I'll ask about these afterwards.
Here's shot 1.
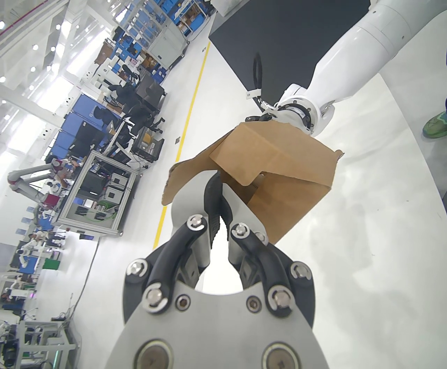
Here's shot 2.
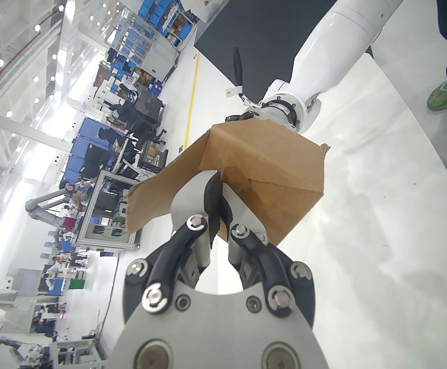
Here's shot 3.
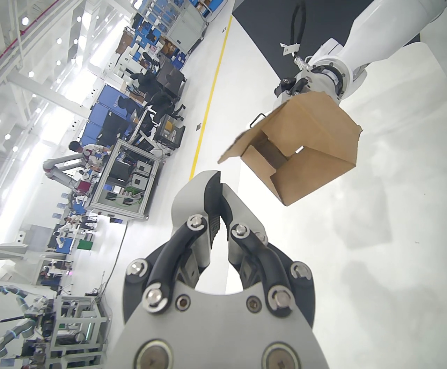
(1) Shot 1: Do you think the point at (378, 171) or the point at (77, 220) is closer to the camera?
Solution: The point at (378, 171)
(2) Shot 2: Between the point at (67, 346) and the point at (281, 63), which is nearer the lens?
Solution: The point at (281, 63)
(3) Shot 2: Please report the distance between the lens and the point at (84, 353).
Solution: 2.68 m
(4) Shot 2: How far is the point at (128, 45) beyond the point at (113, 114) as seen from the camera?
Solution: 1.00 m
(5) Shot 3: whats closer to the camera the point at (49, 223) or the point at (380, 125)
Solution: The point at (380, 125)
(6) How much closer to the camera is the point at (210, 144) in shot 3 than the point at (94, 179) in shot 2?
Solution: 0.66 m
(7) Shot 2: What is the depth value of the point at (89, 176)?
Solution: 3.07 m
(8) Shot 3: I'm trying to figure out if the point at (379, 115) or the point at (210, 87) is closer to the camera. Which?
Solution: The point at (379, 115)
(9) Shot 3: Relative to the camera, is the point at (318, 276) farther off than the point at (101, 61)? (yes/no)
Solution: No
